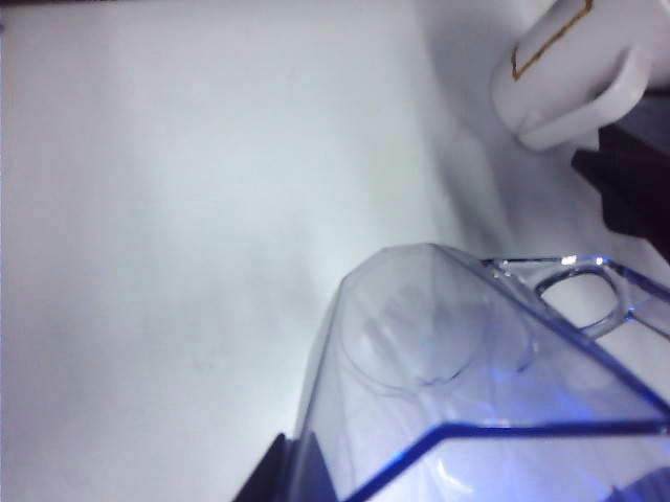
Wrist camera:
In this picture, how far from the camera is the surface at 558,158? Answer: 32.9 centimeters
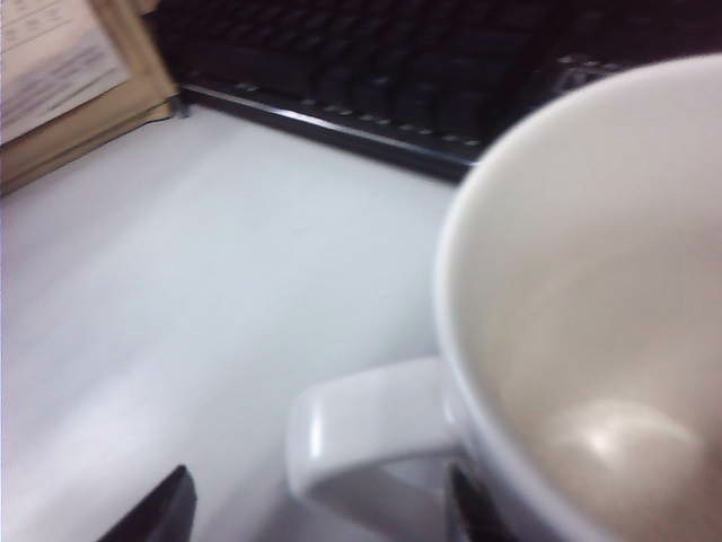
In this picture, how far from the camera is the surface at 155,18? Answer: 35.1 centimeters
